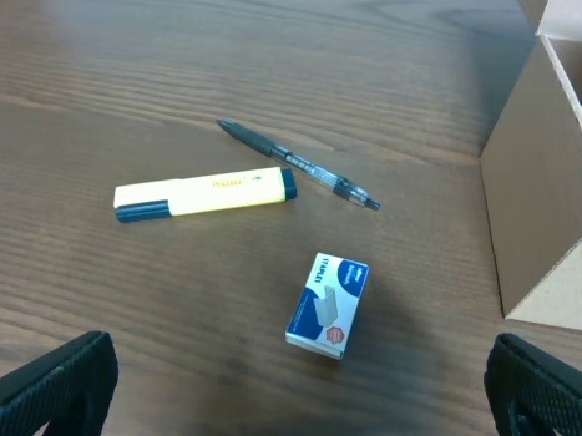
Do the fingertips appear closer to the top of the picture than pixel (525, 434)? yes
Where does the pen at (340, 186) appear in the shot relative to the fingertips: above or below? above
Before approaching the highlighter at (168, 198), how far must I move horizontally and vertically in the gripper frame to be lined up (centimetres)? 8.2 cm left, 3.3 cm down
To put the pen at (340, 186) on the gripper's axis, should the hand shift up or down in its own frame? down
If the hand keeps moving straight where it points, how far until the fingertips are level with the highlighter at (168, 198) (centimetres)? ~16.4 cm
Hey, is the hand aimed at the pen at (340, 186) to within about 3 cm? no
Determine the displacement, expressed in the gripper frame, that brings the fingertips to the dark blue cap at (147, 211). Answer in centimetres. 9.5 cm left, 4.0 cm down, 16.0 cm forward
